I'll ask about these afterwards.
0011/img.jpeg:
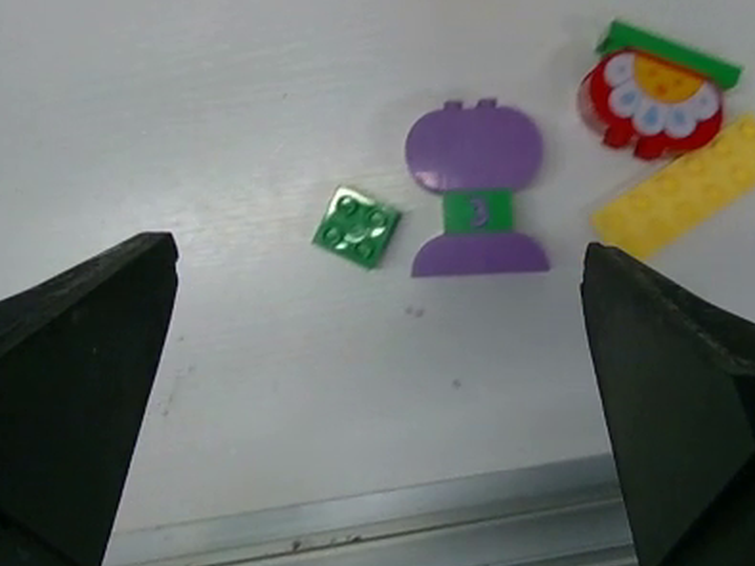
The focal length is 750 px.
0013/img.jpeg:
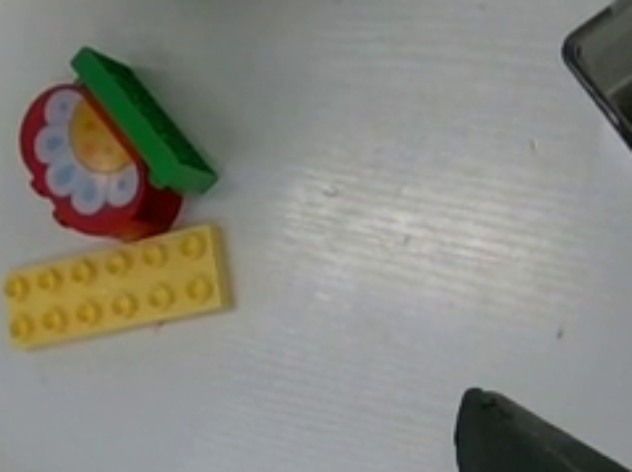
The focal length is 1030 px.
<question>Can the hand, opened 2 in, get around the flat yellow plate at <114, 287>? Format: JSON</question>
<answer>{"value": true}</answer>
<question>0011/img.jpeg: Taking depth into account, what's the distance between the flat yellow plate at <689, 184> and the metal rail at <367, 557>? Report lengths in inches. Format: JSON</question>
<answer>{"value_in": 9.5}</answer>
